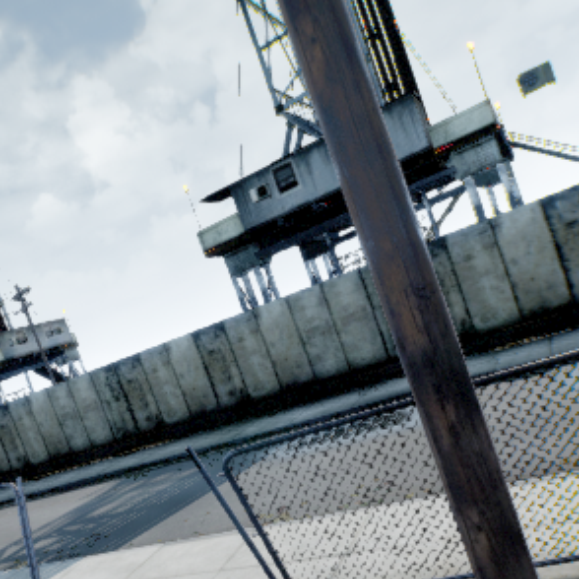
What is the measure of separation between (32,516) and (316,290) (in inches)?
440

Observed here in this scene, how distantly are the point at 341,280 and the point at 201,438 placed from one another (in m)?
6.78

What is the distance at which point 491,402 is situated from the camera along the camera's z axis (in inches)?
530

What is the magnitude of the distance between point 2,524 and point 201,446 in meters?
6.79

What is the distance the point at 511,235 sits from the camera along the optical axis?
18088 millimetres

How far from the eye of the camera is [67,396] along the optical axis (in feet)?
78.0

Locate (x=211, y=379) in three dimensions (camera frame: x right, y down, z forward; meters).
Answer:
(-2.75, 3.17, 21.51)

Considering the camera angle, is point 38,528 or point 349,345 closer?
point 38,528

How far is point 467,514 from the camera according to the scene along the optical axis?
2.32 metres

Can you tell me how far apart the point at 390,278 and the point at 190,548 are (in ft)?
27.8

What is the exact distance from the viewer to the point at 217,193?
2484cm

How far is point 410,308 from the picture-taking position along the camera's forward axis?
2327mm

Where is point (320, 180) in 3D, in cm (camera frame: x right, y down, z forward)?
(89, -361, 2334)

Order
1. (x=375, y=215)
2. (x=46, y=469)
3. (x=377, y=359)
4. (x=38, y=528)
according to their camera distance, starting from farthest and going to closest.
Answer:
(x=46, y=469), (x=377, y=359), (x=38, y=528), (x=375, y=215)

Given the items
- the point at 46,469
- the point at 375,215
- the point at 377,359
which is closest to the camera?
the point at 375,215

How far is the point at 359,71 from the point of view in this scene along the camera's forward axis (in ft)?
7.77

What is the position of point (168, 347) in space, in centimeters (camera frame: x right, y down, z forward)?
(-436, 212, 2197)

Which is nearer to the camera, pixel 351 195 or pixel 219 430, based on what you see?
pixel 351 195

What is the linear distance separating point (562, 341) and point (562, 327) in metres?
1.60

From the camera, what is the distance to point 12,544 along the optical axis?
14666mm

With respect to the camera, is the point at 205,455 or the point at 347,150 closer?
the point at 347,150

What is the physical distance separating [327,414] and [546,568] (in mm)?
11294

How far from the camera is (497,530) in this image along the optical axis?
2297mm
